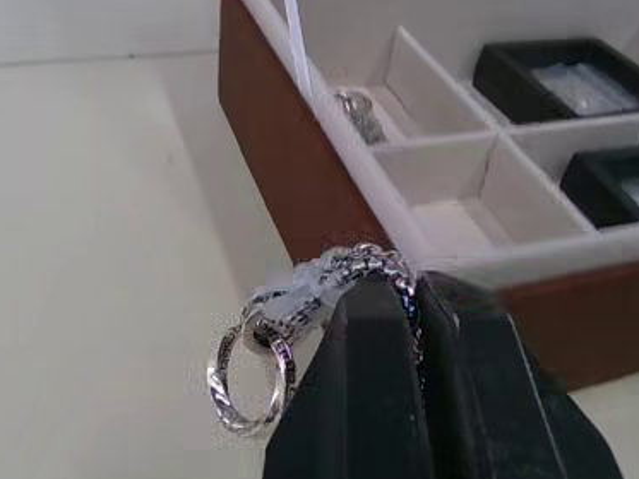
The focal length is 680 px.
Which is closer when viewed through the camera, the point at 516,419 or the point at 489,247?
the point at 516,419

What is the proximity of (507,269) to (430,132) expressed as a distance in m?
0.13

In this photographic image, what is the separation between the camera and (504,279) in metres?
0.15

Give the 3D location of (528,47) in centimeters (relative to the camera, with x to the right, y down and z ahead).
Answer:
(9.8, -9.0, 31.1)

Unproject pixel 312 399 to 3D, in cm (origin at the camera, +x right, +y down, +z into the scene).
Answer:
(-0.1, 1.6, 6.9)

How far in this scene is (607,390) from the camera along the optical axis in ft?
0.61

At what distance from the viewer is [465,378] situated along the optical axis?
0.07 m

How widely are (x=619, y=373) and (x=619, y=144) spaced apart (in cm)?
10.9

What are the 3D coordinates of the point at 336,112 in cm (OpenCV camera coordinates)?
(0.4, -3.3, 17.3)

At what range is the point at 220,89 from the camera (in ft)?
0.91

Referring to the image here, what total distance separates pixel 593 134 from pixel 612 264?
113 millimetres

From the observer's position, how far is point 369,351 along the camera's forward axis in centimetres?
7.3

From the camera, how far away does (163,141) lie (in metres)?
0.26

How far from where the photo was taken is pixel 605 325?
6.67 inches

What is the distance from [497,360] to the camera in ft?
0.23

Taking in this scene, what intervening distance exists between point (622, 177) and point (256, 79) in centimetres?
14.0

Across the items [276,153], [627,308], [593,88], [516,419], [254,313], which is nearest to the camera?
[516,419]

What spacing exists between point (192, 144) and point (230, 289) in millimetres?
79

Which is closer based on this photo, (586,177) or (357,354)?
(357,354)

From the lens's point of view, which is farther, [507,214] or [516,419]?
[507,214]

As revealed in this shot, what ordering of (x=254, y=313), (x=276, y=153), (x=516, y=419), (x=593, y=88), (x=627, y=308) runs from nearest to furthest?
1. (x=516, y=419)
2. (x=254, y=313)
3. (x=627, y=308)
4. (x=276, y=153)
5. (x=593, y=88)

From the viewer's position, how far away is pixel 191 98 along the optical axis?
28.6 cm

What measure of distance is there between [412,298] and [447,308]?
0.038 ft
